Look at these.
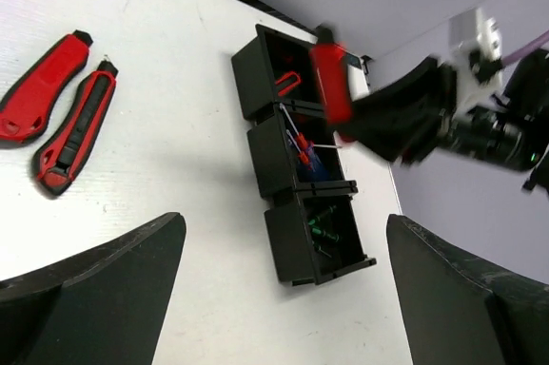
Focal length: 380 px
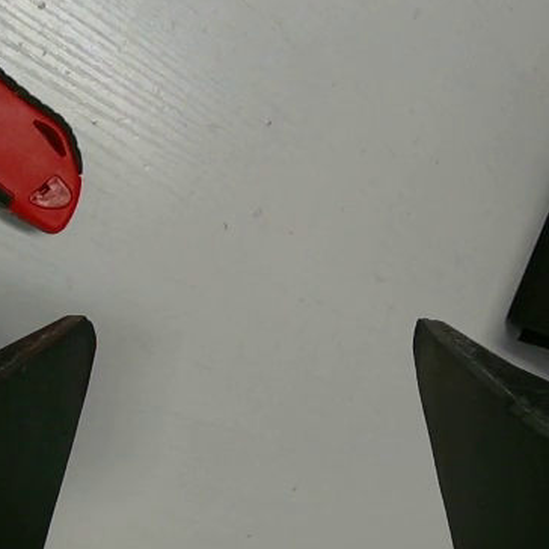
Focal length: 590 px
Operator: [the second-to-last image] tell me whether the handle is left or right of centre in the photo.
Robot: Left
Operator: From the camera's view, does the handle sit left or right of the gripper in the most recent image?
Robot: Left
